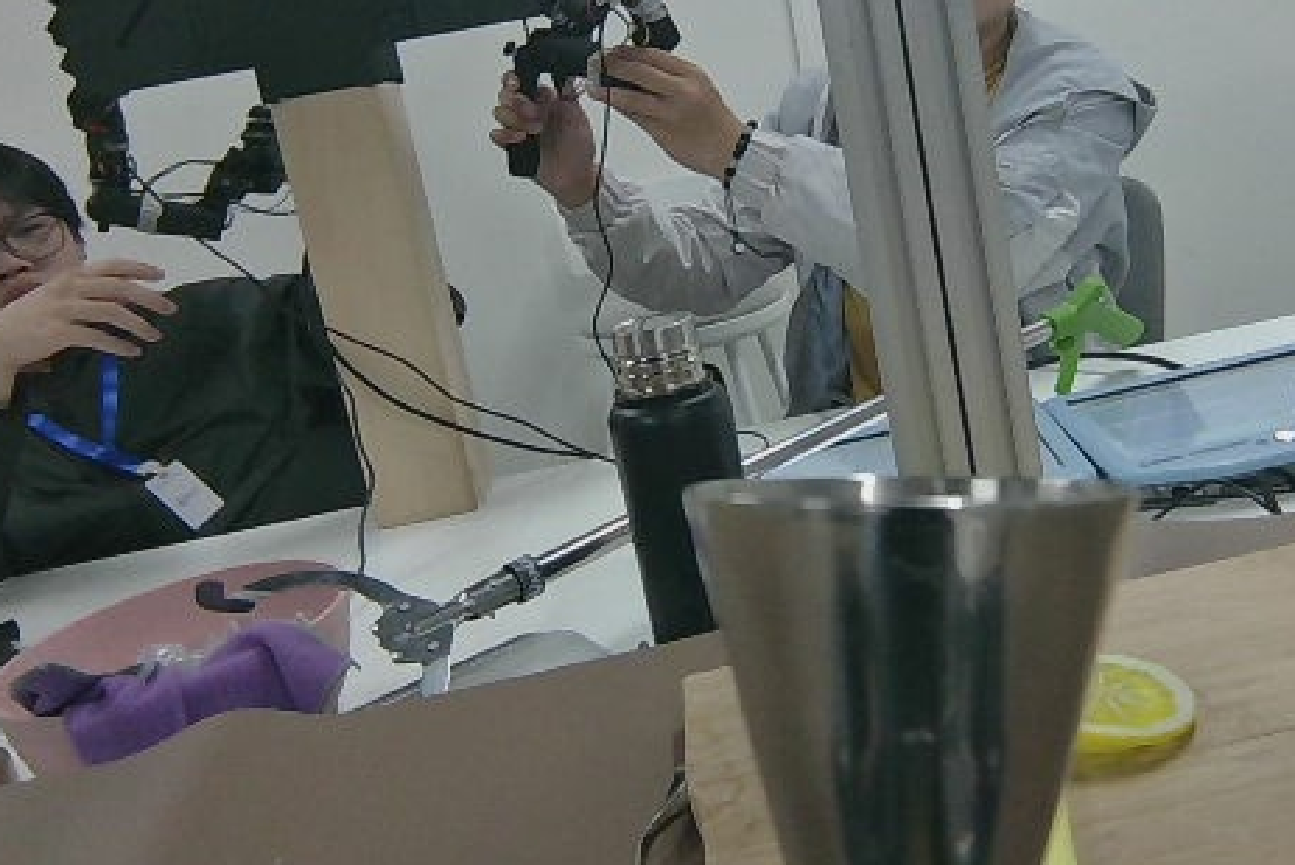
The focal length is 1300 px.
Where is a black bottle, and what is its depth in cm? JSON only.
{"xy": [675, 440], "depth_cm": 71.1}
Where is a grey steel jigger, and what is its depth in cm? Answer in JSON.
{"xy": [910, 620], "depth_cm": 11.6}
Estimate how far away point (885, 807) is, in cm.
12.0
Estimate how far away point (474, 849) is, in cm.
46.8
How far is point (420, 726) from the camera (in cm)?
56.7
